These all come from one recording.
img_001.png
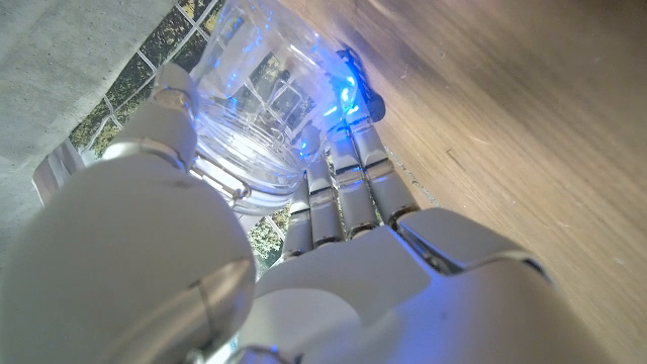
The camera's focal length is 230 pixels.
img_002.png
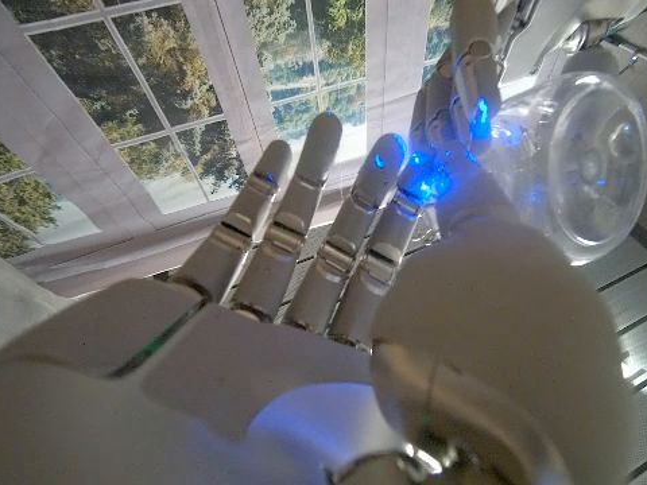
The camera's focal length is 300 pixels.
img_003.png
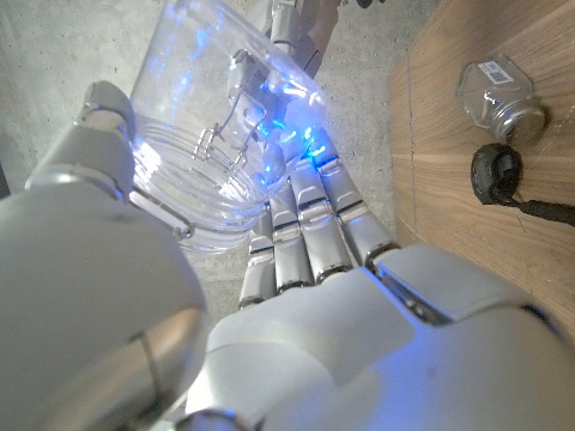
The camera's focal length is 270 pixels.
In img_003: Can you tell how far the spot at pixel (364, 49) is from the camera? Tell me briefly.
Roughly 81.9 centimetres.
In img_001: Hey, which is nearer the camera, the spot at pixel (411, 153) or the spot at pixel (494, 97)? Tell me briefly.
The spot at pixel (494, 97) is nearer the lens.
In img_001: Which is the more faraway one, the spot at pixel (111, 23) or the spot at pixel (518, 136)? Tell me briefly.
The spot at pixel (111, 23) sits farther back.
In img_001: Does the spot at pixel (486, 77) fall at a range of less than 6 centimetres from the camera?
Nope
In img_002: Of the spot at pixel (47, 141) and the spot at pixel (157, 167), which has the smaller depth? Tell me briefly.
The spot at pixel (47, 141) is nearer the lens.
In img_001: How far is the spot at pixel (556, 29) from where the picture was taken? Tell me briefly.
Its depth is about 8.2 centimetres.
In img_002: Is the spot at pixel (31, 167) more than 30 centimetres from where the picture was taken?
Yep
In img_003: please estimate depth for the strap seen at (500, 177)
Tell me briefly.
28.2 centimetres.
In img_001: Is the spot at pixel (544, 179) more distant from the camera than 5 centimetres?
Yep
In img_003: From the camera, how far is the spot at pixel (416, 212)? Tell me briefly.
It's 65.9 centimetres away.
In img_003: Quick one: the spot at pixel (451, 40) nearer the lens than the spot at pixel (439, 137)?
Yep
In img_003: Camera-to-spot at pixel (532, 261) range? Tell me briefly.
Close to 27.1 centimetres.
